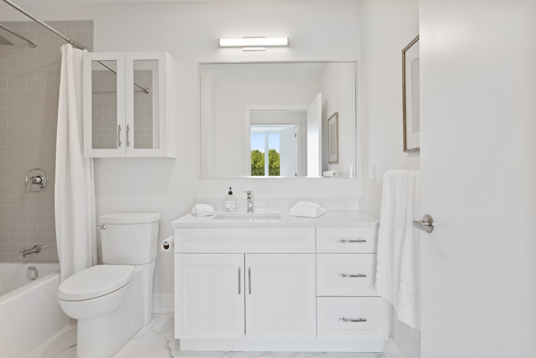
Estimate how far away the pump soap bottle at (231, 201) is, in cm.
230.1
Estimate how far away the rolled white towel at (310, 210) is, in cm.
203.9
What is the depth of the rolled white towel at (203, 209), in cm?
211.1
